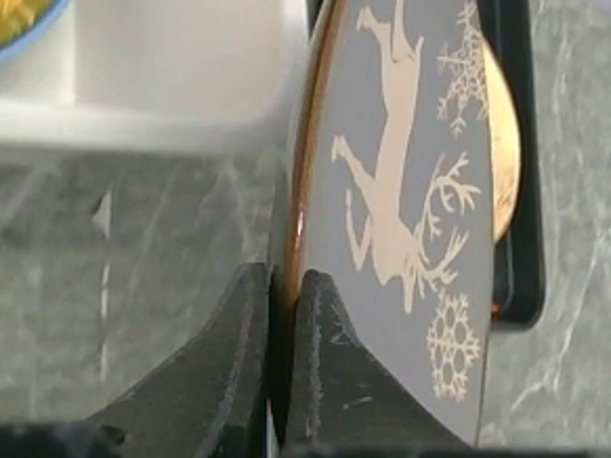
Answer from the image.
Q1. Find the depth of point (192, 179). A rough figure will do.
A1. About 0.47 metres

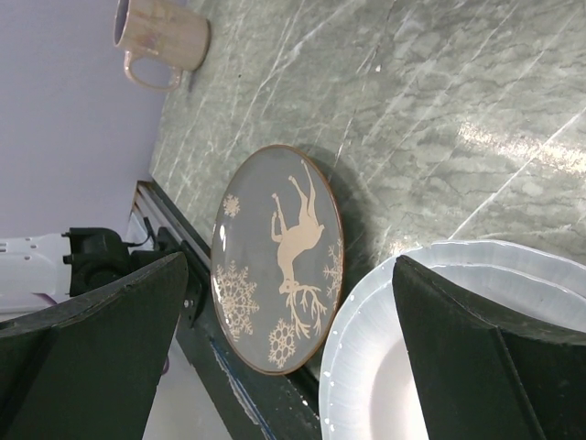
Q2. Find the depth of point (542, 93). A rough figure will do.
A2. About 0.19 metres

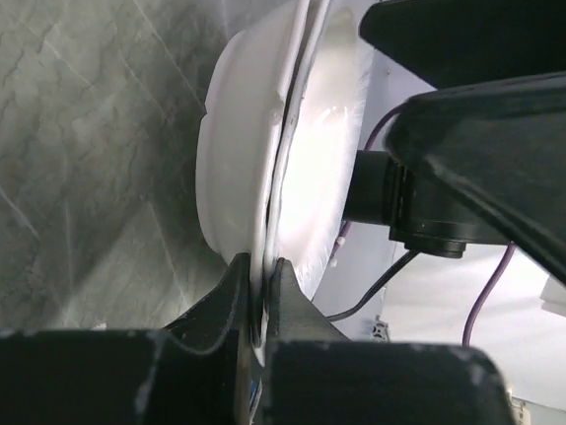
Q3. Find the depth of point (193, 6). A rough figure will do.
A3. About 0.18 metres

